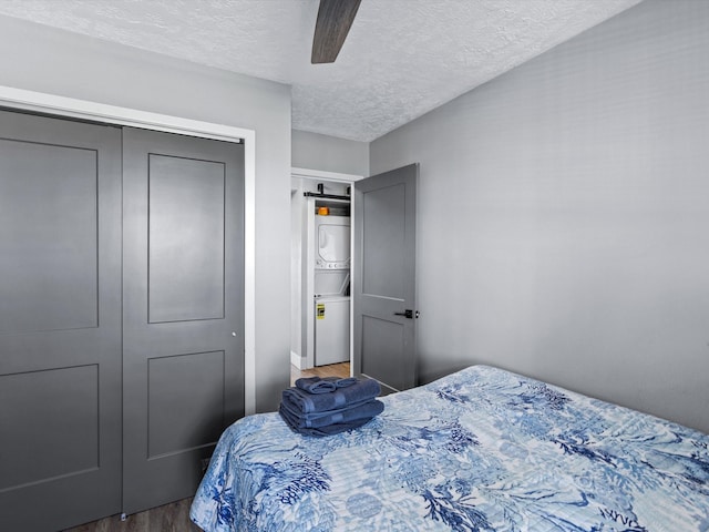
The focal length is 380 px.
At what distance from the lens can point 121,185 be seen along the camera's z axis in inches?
82.9

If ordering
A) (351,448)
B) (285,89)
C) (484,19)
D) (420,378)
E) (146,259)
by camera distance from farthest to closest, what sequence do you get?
(420,378) → (285,89) → (146,259) → (484,19) → (351,448)

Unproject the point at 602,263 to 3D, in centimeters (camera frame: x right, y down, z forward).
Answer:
(125, -1, 191)

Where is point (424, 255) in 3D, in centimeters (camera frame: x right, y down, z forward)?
(58, -9, 311)

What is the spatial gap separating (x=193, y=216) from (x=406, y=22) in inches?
62.4

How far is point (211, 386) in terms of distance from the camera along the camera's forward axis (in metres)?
2.36

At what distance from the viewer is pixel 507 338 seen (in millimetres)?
2395

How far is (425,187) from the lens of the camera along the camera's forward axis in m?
3.10

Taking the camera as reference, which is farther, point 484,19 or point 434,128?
point 434,128

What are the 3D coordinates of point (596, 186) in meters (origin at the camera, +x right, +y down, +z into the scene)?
(1.24, -0.40, 1.93)

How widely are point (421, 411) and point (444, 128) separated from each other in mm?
2118

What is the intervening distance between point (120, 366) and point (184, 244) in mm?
764

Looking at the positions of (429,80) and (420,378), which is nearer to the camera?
(429,80)

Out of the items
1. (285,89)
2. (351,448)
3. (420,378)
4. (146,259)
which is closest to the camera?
(351,448)

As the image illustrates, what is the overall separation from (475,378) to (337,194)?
132 inches

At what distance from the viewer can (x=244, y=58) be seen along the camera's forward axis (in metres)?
2.23

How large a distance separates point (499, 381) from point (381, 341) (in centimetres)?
143

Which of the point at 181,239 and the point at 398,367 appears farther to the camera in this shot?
the point at 398,367

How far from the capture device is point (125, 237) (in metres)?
2.12

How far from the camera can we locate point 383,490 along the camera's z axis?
115cm

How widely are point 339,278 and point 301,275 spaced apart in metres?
0.58

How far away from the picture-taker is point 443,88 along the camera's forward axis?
2.62 meters

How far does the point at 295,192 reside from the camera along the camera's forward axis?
4.84 m
